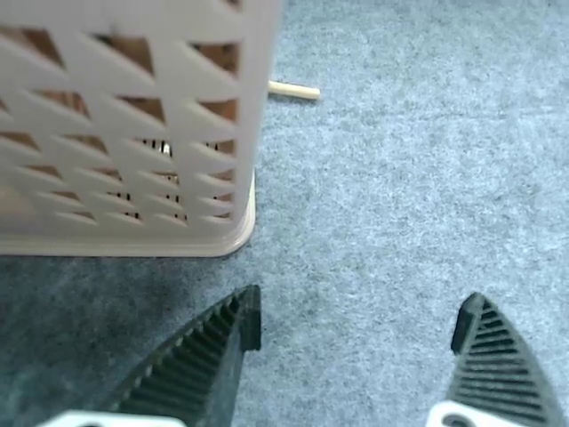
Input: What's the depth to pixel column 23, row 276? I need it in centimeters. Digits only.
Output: 16.0
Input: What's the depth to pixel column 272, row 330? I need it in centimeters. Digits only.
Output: 16.7
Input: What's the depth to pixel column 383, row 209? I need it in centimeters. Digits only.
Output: 19.8
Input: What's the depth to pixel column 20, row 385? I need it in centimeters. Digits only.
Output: 14.5
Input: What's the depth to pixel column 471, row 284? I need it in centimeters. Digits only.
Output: 19.0
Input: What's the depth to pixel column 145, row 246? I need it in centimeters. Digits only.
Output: 16.7
